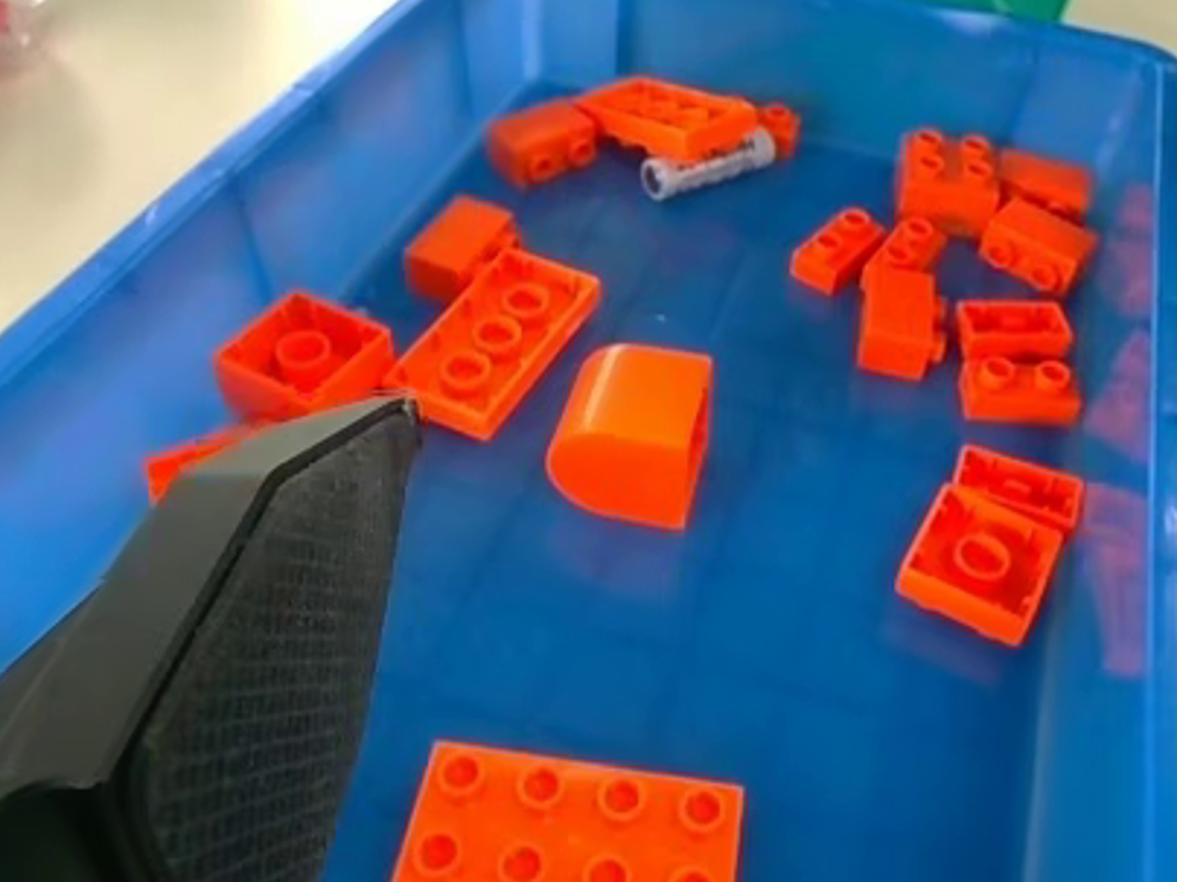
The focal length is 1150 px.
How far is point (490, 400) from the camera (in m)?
0.282
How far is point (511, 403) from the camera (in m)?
0.283
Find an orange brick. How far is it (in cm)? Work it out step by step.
Position in the image: (563, 848)
Edges: (408, 825), (736, 875)
Size in the image = √((736 - 408)² + (875 - 825)²) = 332 px
Actual size ≈ 5.8 cm
Depth = focal length × actual size / size in the image = 1150 × 5.8 / 332 = 20.1 cm
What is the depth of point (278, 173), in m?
0.282
